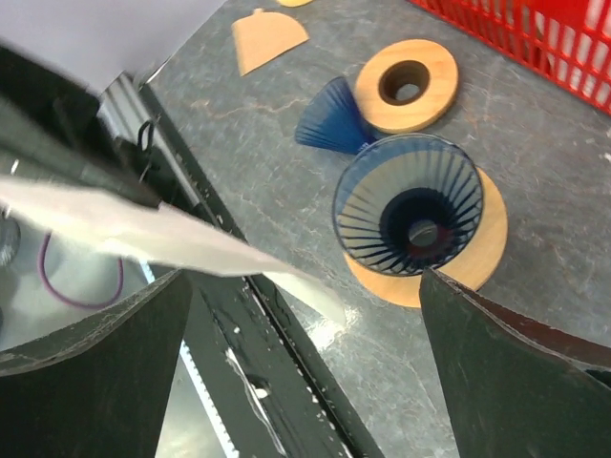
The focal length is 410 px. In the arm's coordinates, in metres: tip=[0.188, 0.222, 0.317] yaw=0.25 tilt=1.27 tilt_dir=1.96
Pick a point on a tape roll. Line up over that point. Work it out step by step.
Tape roll: pixel (416, 64)
Spot straight below the gripper: (427, 343)
Gap right in the image ≈ 0.025 m (measured parallel to the ground, though from here the point appears left of the landing spot)
Gap up in the image ≈ 0.313 m
Image right, in the arm's axes = (cos(yaw), sin(yaw)) = (cos(0.25), sin(0.25)) = (0.969, 0.247)
Image up, in the arm's axes = (-sin(yaw), cos(yaw)) = (-0.247, 0.969)
Move = gap right × image right + gap up × image up = 0.025 × (0.969, 0.247) + 0.313 × (-0.247, 0.969) = (-0.053, 0.309) m
Target = tip + move = (0.188, 0.222) + (-0.053, 0.309) = (0.135, 0.531) m
Length of the move = √((-0.053)² + 0.309²) = 0.314 m
Already lined up (within 0.02 m)? 0.314 ≥ 0.02, so no
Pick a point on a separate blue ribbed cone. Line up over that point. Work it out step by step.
Separate blue ribbed cone: pixel (408, 196)
Spot straight below the gripper: (427, 343)
Gap right in the image ≈ 0.017 m (measured parallel to the ground, though from here the point appears left of the landing spot)
Gap up in the image ≈ 0.096 m
Image right, in the arm's axes = (cos(yaw), sin(yaw)) = (cos(0.25), sin(0.25)) = (0.969, 0.247)
Image up, in the arm's axes = (-sin(yaw), cos(yaw)) = (-0.247, 0.969)
Move = gap right × image right + gap up × image up = 0.017 × (0.969, 0.247) + 0.096 × (-0.247, 0.969) = (-0.007, 0.097) m
Target = tip + move = (0.188, 0.222) + (-0.007, 0.097) = (0.181, 0.319) m
Length of the move = √((-0.007)² + 0.097²) = 0.097 m
Already lined up (within 0.02 m)? 0.097 ≥ 0.02, so no
